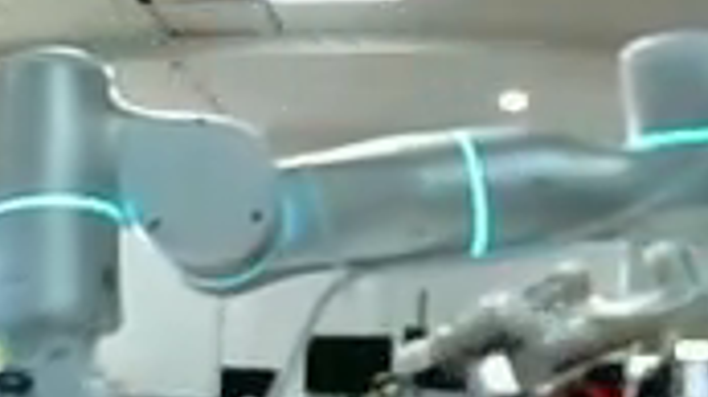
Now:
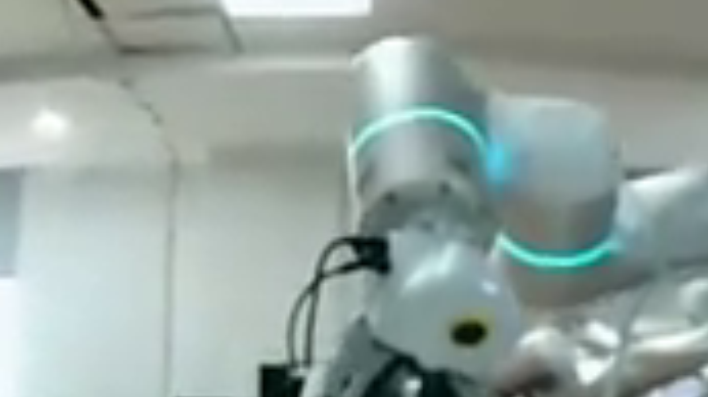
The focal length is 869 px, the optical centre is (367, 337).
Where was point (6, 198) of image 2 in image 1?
hidden
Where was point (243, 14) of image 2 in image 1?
out of view
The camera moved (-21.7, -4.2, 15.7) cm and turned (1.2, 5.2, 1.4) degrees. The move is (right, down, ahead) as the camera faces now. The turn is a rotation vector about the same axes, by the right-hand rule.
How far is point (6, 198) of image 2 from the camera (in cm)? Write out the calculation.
Match in image 1: hidden, so can't triangulate
Depth ≈ 471.2 cm
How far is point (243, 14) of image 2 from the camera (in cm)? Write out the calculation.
Match in image 1: out of view, so can't triangulate
Depth ≈ 351.8 cm
